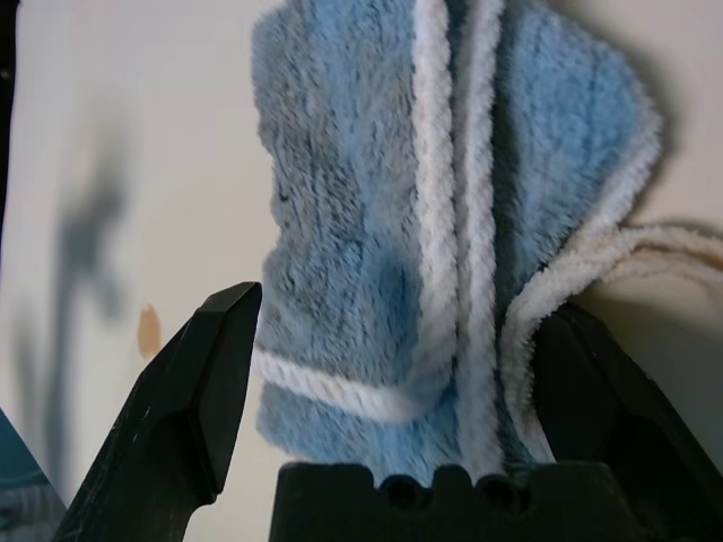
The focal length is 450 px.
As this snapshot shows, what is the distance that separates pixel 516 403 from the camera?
107 mm

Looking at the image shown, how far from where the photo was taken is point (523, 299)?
109 mm

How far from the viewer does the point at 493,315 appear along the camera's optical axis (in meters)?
0.112

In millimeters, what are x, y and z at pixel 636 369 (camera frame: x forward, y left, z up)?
(85, -54, -19)

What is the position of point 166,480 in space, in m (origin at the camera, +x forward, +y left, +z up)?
(0.075, 0.032, -0.036)

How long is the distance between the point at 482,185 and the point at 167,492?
3.69 inches

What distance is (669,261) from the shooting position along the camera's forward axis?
0.313 ft

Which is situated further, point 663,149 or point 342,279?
point 342,279

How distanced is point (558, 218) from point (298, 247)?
0.086 meters

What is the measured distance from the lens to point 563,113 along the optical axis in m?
0.102

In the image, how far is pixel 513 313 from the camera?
110mm

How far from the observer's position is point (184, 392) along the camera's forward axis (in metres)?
0.079

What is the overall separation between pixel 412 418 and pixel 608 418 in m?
0.053

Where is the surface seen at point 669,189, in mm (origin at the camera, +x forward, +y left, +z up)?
(96, -69, 18)

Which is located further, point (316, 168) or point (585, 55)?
point (316, 168)

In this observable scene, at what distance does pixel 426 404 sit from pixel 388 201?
0.190ft

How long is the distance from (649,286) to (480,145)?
51 millimetres

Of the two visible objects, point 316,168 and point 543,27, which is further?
point 316,168

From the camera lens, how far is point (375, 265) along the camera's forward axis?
139 millimetres

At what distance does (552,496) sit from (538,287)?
0.184 feet

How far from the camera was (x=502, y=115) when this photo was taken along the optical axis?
109mm
